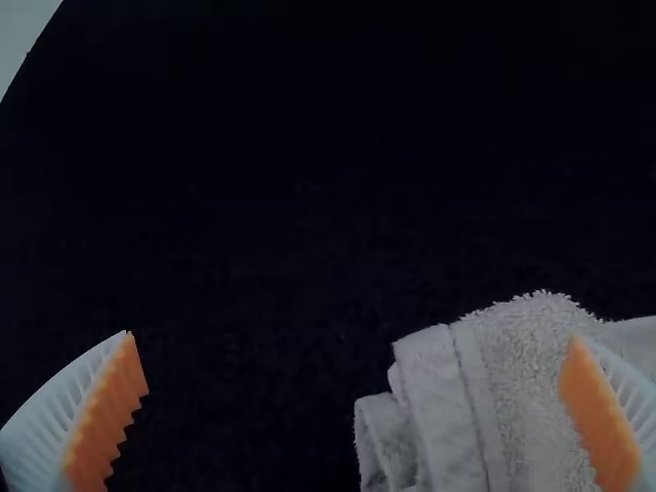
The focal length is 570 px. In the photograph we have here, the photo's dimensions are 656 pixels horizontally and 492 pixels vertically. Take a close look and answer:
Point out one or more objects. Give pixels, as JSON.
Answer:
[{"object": "layered towel", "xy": [524, 379]}]

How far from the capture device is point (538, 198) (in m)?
0.227

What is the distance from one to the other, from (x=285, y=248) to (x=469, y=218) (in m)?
0.075

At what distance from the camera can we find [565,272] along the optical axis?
0.684 ft

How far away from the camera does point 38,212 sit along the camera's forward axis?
0.251 metres

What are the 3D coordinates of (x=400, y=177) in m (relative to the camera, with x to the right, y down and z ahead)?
(0.018, -0.033, 0.238)

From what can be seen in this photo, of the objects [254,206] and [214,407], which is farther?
[254,206]

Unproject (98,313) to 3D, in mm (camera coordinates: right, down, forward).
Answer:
(-111, 24, 217)

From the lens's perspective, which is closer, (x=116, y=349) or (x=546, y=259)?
(x=116, y=349)

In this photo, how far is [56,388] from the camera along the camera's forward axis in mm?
94

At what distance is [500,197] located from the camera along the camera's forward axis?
229 millimetres

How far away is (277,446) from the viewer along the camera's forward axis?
184 millimetres

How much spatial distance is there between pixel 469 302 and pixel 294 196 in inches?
3.41

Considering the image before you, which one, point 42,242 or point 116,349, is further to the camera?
point 42,242

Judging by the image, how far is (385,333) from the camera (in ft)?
0.665

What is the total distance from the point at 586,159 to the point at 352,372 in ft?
0.466

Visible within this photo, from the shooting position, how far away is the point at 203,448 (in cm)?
18.5
